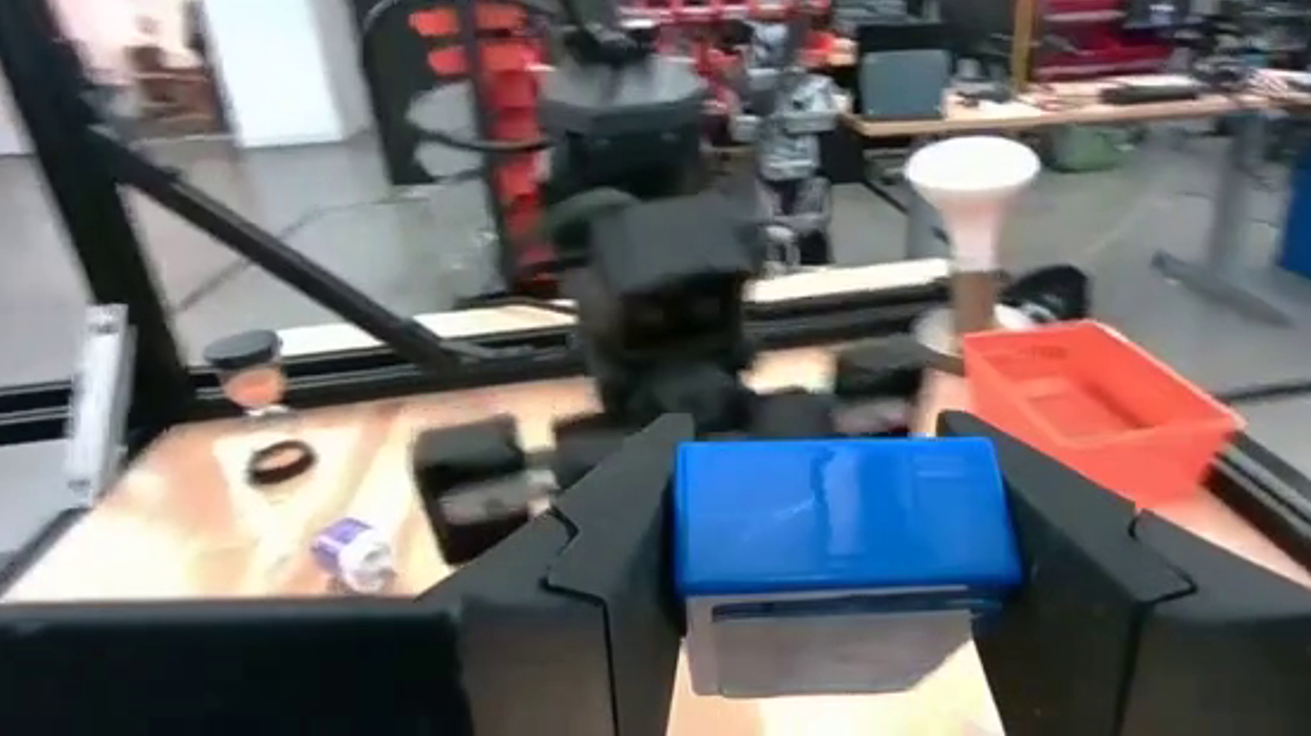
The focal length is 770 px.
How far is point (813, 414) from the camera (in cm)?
25.5
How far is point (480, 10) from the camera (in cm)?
227.2
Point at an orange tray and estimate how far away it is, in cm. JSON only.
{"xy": [1093, 404], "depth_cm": 56.0}
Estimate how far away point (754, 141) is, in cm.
220.8
